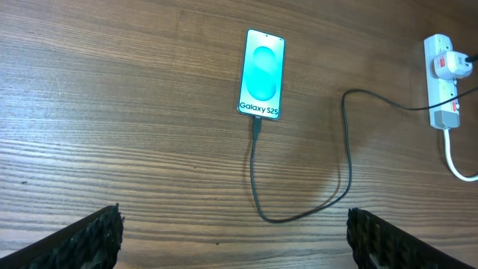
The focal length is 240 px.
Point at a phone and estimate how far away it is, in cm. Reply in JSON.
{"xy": [263, 64], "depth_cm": 39.4}
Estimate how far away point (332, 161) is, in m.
0.417
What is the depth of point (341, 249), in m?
0.397
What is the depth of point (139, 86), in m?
0.338
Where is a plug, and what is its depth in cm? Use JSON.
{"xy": [452, 66], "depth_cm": 47.2}
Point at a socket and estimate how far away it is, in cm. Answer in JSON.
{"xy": [442, 87], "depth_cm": 49.9}
